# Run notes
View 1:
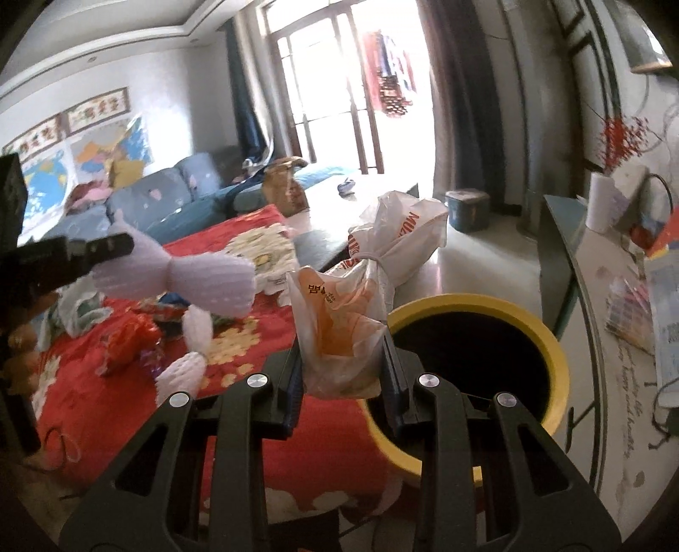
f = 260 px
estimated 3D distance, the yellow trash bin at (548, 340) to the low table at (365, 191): 1.2 metres
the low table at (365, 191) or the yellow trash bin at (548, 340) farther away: the low table
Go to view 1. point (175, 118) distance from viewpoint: 2.4 metres
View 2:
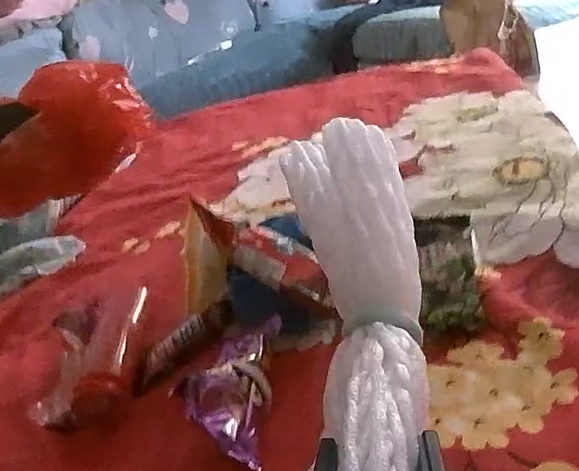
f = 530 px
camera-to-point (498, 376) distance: 0.2 metres
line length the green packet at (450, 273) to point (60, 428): 0.2 metres
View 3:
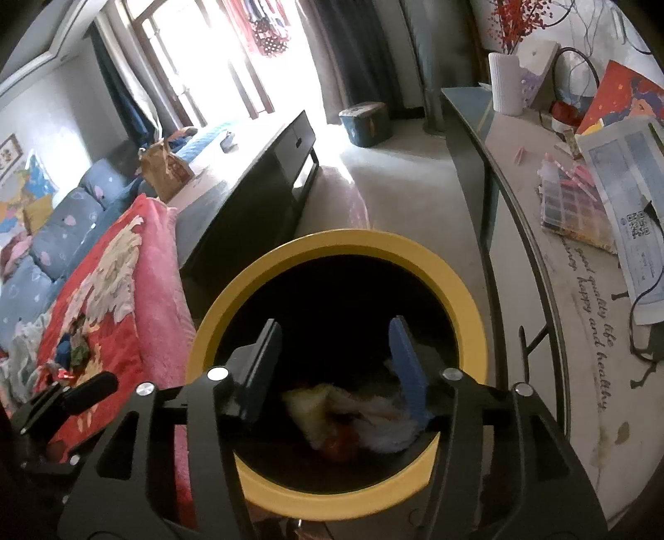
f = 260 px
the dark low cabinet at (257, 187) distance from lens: 0.9 metres
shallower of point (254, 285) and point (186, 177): point (254, 285)
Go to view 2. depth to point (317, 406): 0.2 metres
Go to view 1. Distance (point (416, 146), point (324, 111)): 1.1 metres
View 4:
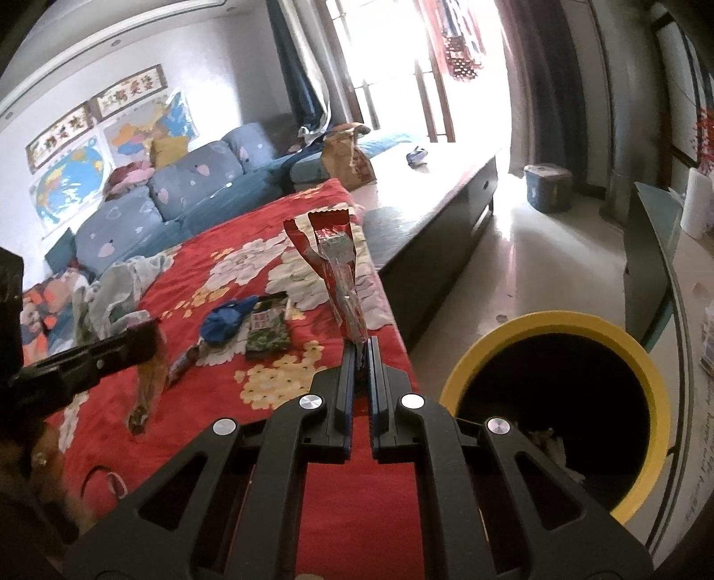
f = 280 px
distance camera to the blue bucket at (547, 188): 1.3 metres
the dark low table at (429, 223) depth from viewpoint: 0.7 metres
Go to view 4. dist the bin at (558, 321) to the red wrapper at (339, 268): 0.3 metres
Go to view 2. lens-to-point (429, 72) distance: 0.6 metres
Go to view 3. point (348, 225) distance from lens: 1.1 metres
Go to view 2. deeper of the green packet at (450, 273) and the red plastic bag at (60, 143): the green packet
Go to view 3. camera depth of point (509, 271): 0.4 metres
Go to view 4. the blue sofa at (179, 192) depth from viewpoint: 2.1 metres
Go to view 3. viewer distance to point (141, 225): 0.4 metres
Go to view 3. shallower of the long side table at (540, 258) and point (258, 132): the long side table at (540, 258)
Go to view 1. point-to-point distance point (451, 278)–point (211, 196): 2.3 metres
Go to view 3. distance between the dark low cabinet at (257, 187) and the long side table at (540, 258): 0.9 metres
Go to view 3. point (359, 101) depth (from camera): 1.6 metres
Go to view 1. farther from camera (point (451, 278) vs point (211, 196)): point (211, 196)
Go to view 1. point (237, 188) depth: 2.2 metres
